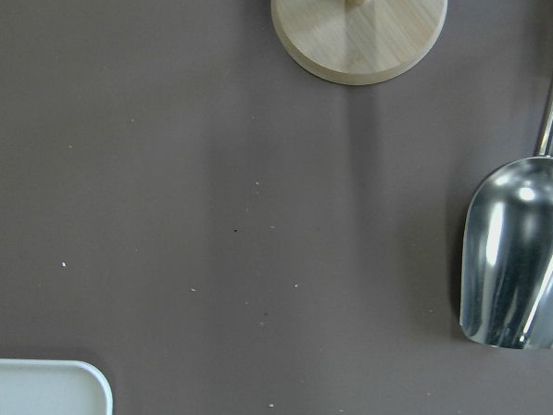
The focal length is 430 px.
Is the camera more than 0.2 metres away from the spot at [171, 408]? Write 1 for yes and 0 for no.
1
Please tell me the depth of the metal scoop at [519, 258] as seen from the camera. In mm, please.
About 319 millimetres from the camera.
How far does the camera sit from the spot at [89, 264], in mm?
368 millimetres.
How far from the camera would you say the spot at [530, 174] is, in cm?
The depth is 31.0 centimetres.
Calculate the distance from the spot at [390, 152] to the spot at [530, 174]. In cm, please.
Best guess: 10.4 centimetres.
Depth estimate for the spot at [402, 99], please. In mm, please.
It's about 361 millimetres away.
